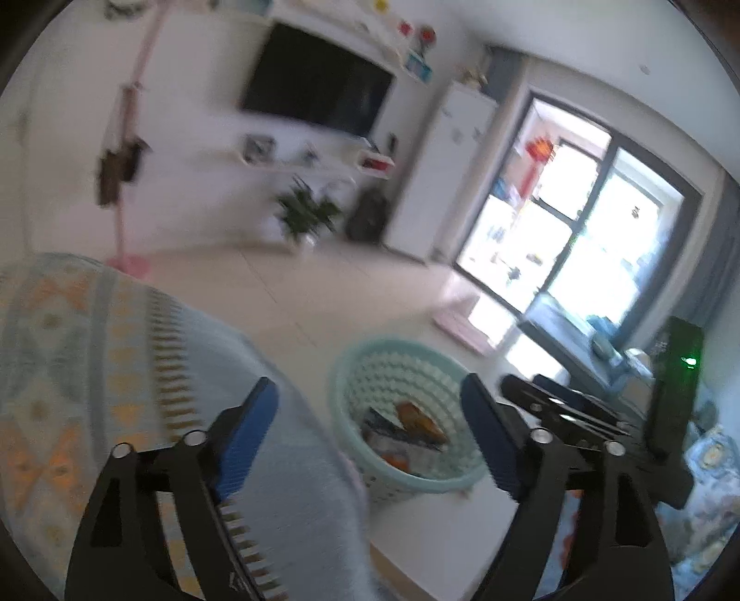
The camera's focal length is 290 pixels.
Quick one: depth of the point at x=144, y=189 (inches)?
44.0 inches
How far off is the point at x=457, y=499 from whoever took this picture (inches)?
18.2 inches
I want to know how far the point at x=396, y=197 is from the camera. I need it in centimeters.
254.3 centimeters
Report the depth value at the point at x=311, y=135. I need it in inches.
65.1 inches
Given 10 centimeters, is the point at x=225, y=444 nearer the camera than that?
yes
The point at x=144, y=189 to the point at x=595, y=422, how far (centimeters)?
184.8 centimeters
